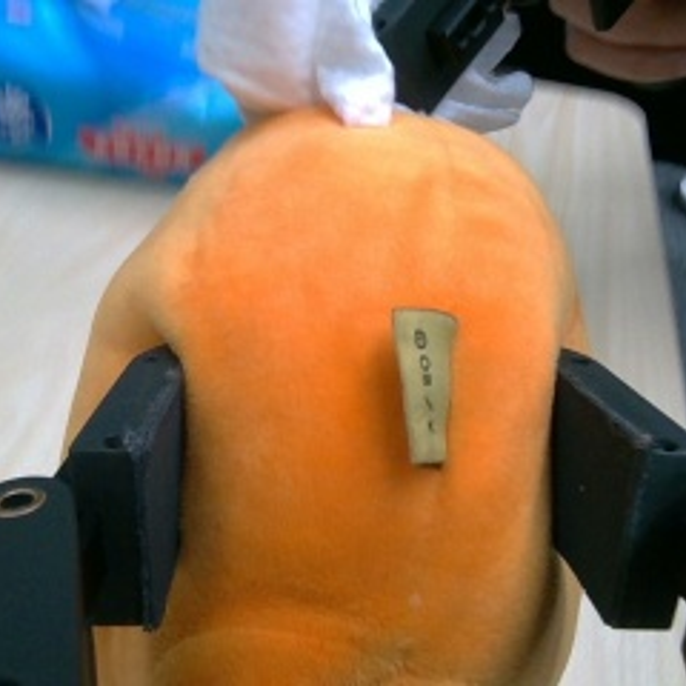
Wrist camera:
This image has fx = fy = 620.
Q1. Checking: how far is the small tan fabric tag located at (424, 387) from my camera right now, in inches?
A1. The depth is 3.0 in.

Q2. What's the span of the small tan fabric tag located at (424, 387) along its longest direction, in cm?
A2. 1.9 cm.

